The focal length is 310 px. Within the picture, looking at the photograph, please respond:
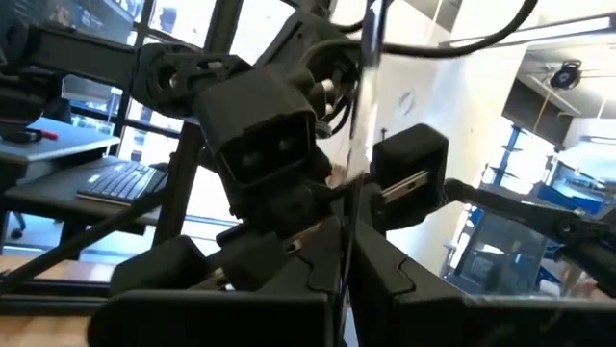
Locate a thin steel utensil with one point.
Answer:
(366, 87)

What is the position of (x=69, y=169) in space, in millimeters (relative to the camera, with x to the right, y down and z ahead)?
(-735, -24, 941)

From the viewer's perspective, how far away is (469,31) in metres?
2.83

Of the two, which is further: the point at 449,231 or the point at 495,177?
the point at 495,177

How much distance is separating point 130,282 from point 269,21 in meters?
3.41

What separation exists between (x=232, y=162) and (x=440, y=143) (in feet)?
0.39

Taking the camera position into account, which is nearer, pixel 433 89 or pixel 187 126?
pixel 187 126

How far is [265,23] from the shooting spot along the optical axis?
3.13 meters

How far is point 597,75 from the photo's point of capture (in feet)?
11.25

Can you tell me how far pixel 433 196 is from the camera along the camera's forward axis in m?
0.20

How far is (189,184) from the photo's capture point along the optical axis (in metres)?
0.52

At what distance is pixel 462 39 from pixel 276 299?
11.275 feet

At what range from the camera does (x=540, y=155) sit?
4.07 metres

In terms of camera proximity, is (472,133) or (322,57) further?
(472,133)

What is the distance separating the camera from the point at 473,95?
2.95 m

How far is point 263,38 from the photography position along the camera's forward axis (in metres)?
3.15

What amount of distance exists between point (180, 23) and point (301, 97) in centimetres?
323.5

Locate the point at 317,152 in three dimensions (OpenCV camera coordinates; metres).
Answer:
(0.004, -0.014, 0.181)
